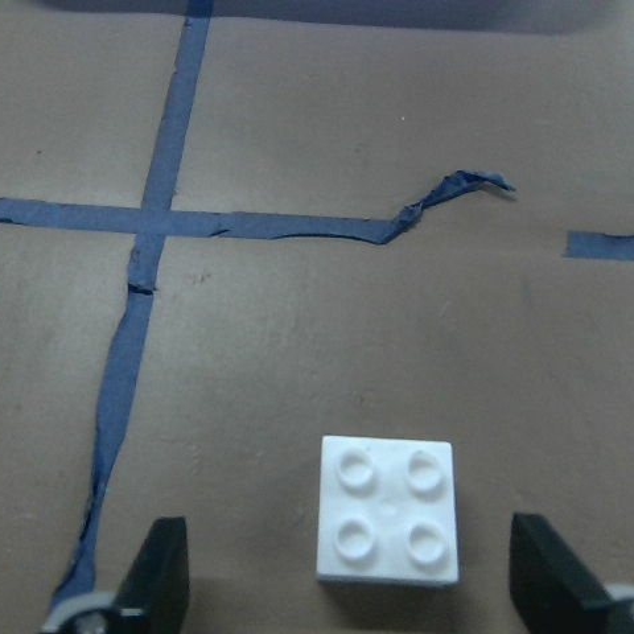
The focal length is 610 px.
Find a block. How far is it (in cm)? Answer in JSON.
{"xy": [387, 525], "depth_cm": 14.1}
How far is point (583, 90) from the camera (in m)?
0.231
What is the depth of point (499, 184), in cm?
21.0
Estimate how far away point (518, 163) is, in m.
0.216
